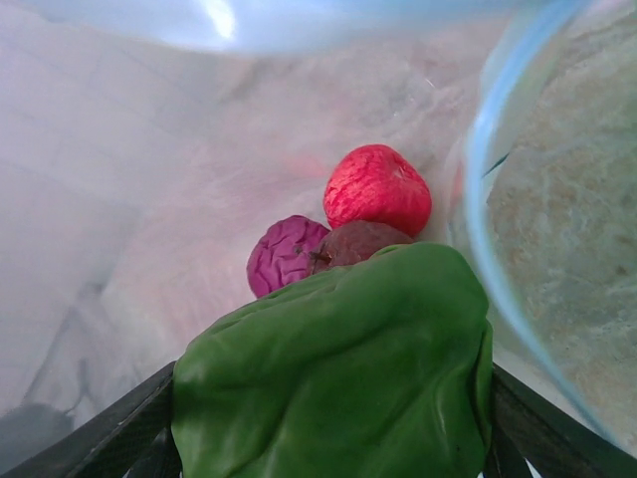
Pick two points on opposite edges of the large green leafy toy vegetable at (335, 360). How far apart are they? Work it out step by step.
True size ≈ 6.9 cm
Endpoints: (178, 360), (491, 360)
Size in the image = 491 - 178 = 313 px
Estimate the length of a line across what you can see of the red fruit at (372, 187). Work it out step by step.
True size ≈ 6.8 cm
Endpoints: (328, 183), (429, 194)
Size in the image = sqrt((429 - 328)^2 + (194 - 183)^2) = 102 px
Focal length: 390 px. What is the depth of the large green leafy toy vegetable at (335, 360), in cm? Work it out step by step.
Distance from the camera = focal length * true size / size in the image = 390 * 6.9 / 313 = 8.6 cm
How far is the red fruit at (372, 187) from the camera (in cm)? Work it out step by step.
Distance from the camera = focal length * true size / size in the image = 390 * 6.8 / 102 = 26.0 cm
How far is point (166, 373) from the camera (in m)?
0.084
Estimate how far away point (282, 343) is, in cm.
8.0
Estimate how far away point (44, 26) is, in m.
0.461
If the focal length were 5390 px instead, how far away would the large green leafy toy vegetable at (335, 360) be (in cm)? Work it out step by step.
Distance from the camera = focal length * true size / size in the image = 5390 * 6.9 / 313 = 118.8 cm
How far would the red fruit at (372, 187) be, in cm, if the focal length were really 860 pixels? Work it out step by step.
Distance from the camera = focal length * true size / size in the image = 860 * 6.8 / 102 = 57.3 cm
